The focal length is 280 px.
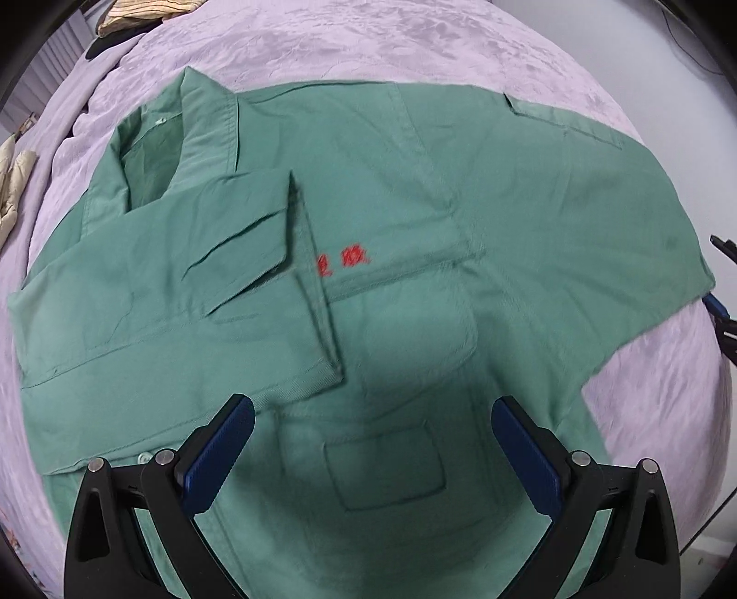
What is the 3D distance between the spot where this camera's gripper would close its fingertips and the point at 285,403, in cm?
4.3

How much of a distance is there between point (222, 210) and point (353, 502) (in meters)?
0.18

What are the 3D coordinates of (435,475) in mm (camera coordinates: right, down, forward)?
(36, 87, 130)

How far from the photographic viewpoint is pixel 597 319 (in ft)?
0.47

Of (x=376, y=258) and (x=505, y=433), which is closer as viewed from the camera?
(x=505, y=433)

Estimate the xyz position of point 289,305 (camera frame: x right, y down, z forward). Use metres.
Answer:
(-0.040, -0.004, 0.144)

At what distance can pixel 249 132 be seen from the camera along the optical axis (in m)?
0.17

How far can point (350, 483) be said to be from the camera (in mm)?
128

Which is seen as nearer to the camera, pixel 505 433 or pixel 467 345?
pixel 505 433

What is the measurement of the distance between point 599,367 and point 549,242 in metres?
0.09

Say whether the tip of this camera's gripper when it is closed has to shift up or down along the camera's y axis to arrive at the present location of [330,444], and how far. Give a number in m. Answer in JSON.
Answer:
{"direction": "down", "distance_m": 0.033}

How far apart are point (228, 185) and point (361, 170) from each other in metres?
0.09

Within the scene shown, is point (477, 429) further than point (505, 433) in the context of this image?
Yes

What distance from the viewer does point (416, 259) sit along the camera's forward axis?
6.15 inches

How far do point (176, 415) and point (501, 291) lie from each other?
0.658ft

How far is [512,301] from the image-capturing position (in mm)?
150

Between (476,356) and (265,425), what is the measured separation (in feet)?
0.39

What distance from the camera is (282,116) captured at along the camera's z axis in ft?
0.56

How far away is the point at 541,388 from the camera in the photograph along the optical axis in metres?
0.14

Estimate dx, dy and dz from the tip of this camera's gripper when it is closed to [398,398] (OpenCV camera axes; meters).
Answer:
(0.016, 0.009, 0.009)

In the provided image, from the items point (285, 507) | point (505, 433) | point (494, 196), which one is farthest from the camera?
point (494, 196)

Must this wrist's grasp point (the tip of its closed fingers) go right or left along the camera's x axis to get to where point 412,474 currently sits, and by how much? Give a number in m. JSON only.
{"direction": "right", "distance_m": 0.024}

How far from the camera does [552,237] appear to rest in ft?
0.51

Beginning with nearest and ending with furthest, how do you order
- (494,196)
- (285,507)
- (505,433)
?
(505,433) < (285,507) < (494,196)

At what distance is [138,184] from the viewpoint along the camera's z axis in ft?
0.54

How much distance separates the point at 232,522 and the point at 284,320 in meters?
0.12

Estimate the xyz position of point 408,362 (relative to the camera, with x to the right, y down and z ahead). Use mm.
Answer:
(21, 26, 144)
